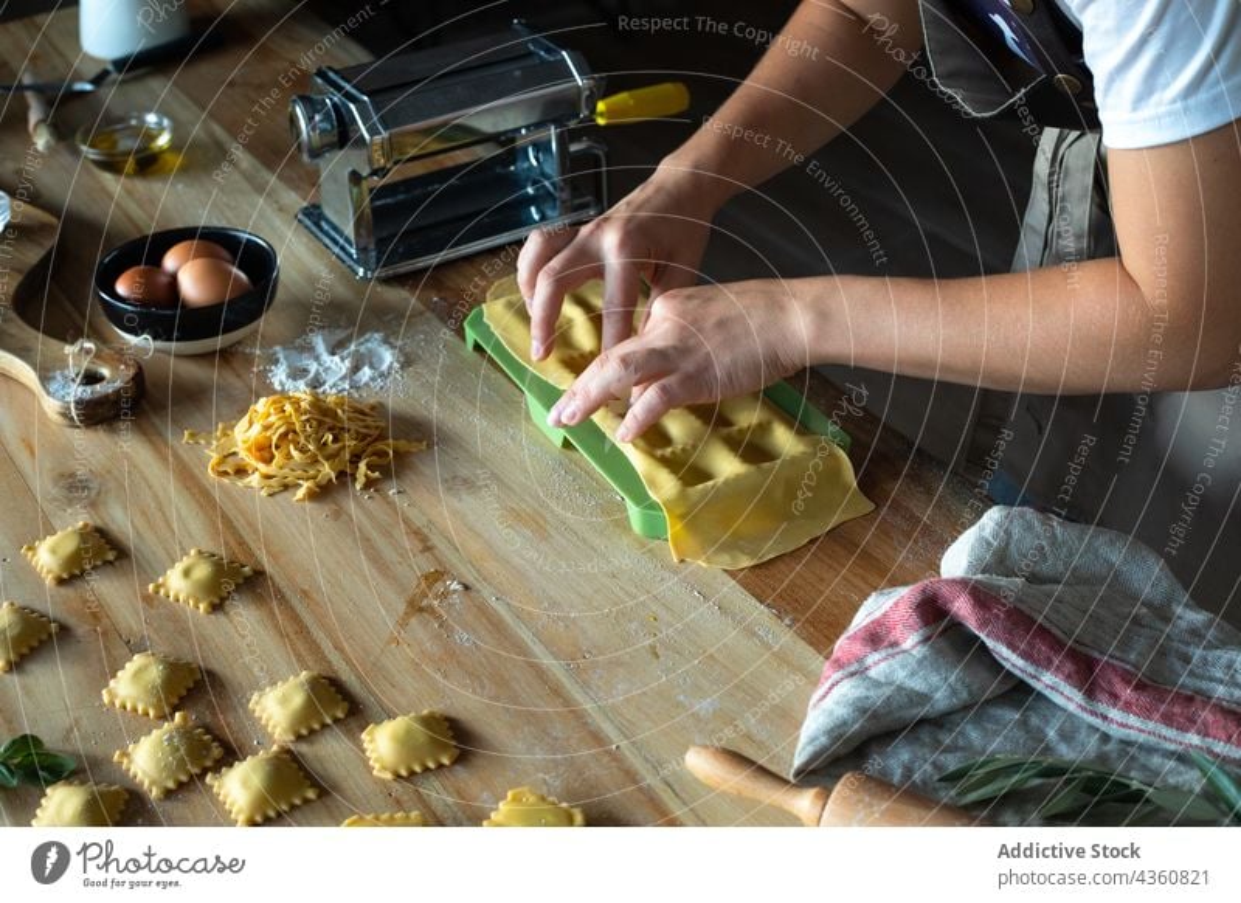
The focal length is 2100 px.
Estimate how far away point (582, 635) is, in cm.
118.3
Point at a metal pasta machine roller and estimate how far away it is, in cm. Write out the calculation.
Position in the image: (456, 148)
Endpoints: (298, 213), (686, 95)
Span in pixels = √((686 - 298)² + (213 - 95)²) = 406 px
Physical span ≈ 28.1 cm
Depth = focal length · physical span / span in pixels = 2100 · 28.1 / 406 = 145.3 cm
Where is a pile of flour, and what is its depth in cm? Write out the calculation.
Position in the image: (335, 363)
Endpoints: (264, 368), (402, 360)
Span in pixels = √((402 - 264)² + (368 - 360)²) = 138 px
Physical span ≈ 9.1 cm
Depth = focal length · physical span / span in pixels = 2100 · 9.1 / 138 = 138.5 cm
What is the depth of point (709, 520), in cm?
122.8
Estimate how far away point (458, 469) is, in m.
1.295
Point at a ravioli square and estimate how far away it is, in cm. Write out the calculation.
Position in the image: (262, 787)
Endpoints: (216, 793), (309, 779)
Span in pixels = √((309 - 216)² + (793 - 779)²) = 94 px
Physical span ≈ 4.9 cm
Depth = focal length · physical span / span in pixels = 2100 · 4.9 / 94 = 109.5 cm
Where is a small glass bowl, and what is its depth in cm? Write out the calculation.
Position in the image: (126, 141)
Endpoints: (81, 149), (171, 134)
Span in pixels = √((171 - 81)² + (149 - 134)²) = 91 px
Physical span ≈ 6.9 cm
Depth = focal length · physical span / span in pixels = 2100 · 6.9 / 91 = 159.2 cm
